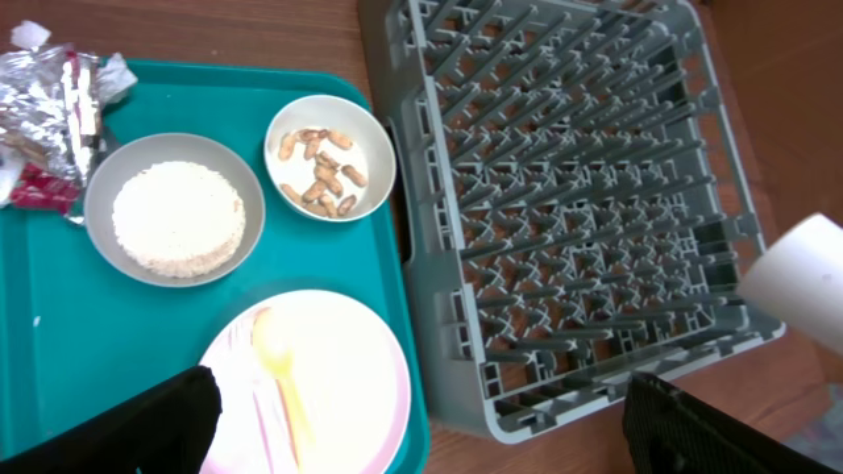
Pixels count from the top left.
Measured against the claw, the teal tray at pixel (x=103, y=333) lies left.
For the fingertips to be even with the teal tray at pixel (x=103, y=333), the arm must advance 19 centimetres.
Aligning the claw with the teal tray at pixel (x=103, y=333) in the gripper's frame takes 24 centimetres left and 14 centimetres down.
